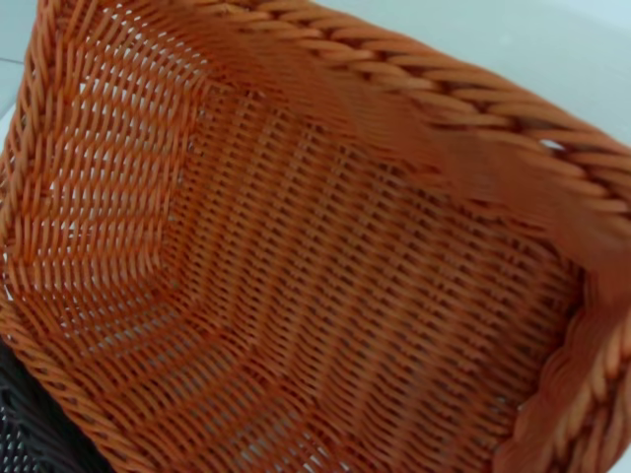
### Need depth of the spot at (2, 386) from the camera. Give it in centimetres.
Around 29.0 centimetres.

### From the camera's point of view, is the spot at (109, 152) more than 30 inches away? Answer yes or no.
No.

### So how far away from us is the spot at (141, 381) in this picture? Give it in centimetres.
29.3 centimetres from the camera.

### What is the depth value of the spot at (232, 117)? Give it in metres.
0.315 metres.

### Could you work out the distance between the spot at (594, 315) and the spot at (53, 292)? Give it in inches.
Roughly 10.4 inches.

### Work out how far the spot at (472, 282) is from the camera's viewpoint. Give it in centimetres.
Somewhere near 24.3 centimetres.

